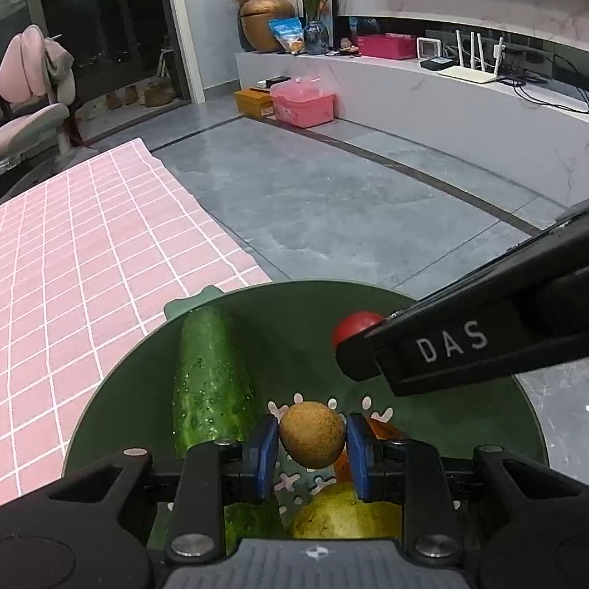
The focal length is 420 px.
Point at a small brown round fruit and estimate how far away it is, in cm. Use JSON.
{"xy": [312, 430], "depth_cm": 14.4}
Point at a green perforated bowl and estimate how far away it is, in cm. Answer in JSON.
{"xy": [285, 322], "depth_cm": 22.6}
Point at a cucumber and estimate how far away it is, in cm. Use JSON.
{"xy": [213, 402], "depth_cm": 16.3}
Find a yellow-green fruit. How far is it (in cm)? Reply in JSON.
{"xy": [334, 515], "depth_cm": 14.7}
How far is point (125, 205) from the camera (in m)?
0.501
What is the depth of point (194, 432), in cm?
15.6
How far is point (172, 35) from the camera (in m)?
2.176
